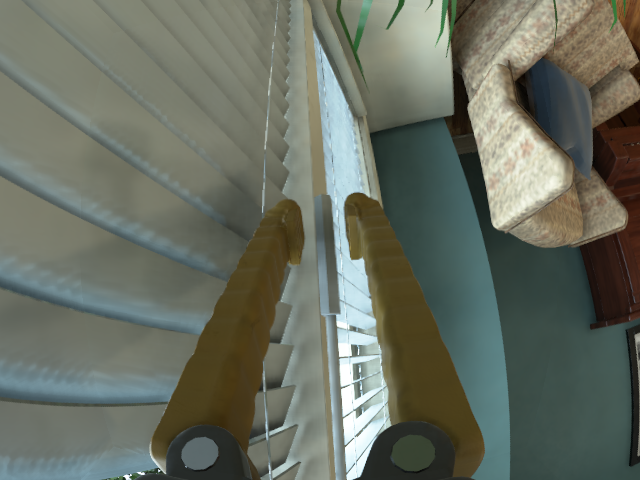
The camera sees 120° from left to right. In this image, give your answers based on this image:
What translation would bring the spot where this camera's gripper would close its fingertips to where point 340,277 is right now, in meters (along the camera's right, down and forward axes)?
(0.027, 0.067, 0.205)

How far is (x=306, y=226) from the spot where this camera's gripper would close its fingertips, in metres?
0.090

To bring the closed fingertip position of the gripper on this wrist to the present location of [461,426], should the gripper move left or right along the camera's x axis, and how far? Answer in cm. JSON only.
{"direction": "right", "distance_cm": 2.9}

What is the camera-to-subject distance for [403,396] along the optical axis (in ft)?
0.227

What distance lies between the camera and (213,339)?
3.77 inches

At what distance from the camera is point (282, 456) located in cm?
22.7

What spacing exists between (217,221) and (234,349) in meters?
0.146

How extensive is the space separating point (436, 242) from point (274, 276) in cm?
91.6

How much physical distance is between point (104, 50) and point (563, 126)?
1.201m

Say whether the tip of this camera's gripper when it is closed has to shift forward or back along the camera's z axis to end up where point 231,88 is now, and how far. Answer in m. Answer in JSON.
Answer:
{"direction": "forward", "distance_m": 0.023}

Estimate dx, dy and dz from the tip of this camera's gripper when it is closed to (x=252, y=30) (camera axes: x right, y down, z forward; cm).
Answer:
(-8.7, -24.7, 7.8)

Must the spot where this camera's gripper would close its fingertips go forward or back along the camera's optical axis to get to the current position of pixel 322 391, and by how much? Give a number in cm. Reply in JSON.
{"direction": "forward", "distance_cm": 2.3}

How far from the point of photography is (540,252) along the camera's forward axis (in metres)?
1.467

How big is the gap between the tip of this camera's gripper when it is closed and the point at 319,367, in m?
0.134

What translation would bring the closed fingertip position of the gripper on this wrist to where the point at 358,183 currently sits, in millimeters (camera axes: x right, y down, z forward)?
(97, -133, 544)

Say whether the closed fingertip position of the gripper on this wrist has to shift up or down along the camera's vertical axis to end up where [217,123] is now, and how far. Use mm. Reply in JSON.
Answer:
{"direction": "up", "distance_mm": 86}

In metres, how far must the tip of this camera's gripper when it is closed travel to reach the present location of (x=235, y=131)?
0.119

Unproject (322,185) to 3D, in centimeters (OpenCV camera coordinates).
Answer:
(0.3, -6.7, 37.3)

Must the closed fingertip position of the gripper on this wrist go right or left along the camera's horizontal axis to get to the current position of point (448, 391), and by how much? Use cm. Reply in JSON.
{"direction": "right", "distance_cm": 2.9}

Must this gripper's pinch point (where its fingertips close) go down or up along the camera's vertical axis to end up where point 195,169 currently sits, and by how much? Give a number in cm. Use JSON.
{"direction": "up", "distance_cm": 3.5}
